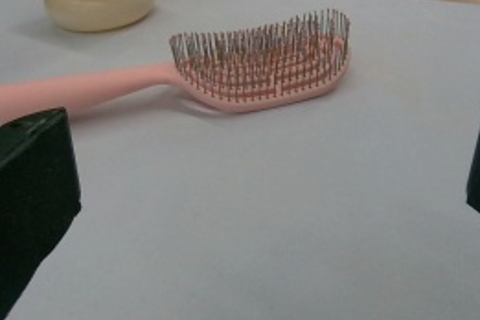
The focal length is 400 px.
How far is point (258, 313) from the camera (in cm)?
14.2
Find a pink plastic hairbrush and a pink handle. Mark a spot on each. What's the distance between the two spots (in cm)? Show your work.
Pink plastic hairbrush: pixel (262, 68), depth ≈ 26.1 cm
Pink handle: pixel (74, 92), depth ≈ 23.6 cm
Gap across the image ≈ 11.3 cm
Depth gap = 26.1 - 23.6 = 2.5 cm
Total distance = √(gap across the image² + depth gap²) = √(11.3² + 2.5²) = 11.6 cm
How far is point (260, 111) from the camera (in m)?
0.25
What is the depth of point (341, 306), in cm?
14.3
